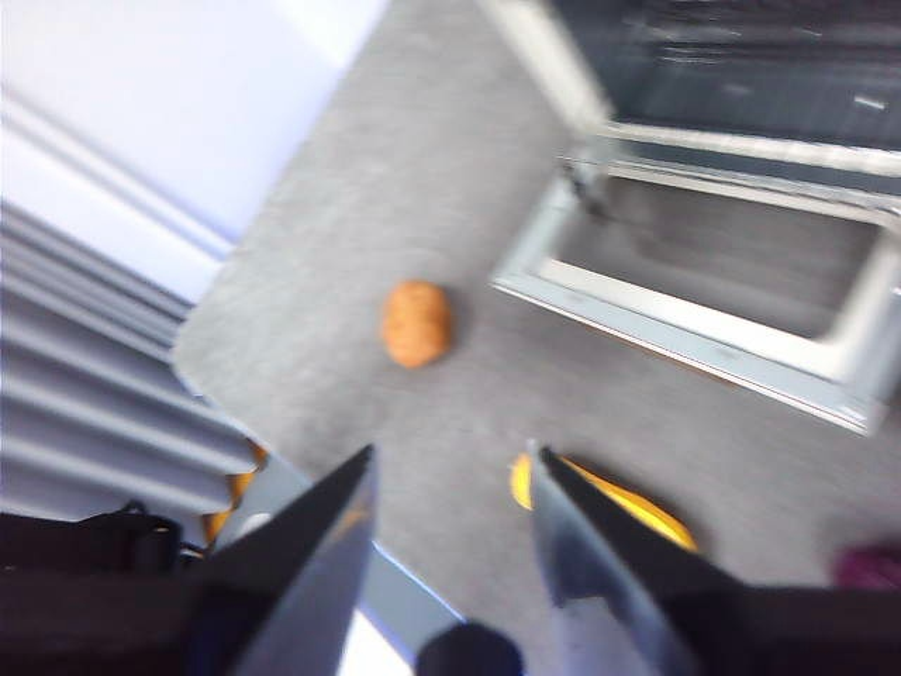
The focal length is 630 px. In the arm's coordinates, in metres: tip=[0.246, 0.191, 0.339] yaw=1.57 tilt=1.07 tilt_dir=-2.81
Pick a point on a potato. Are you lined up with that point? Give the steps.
Potato: pixel (417, 323)
Where the gripper would land if it went straight down: (748, 663)
Error right in the image ~ -0.203 m
Error up in the image ~ 0.278 m
Image right, in the arm's axes = (cos(yaw), sin(yaw)) = (cos(1.57), sin(1.57)) = (0.001, 1.000)
Image up, in the arm's axes = (-sin(yaw), cos(yaw)) = (-1.000, 0.001)
Move = error right * image right + error up * image up = -0.203 * (0.001, 1.000) + 0.278 * (-1.000, 0.001) = (-0.278, -0.203) m
New position = tip + move = (0.246, 0.191) + (-0.278, -0.203) = (-0.032, -0.012) m
Distance to move = sqrt((-0.278)**2 + (-0.203)**2) = 0.344 m
Lined up (within 0.02 m)? 0.344 >= 0.02, so no
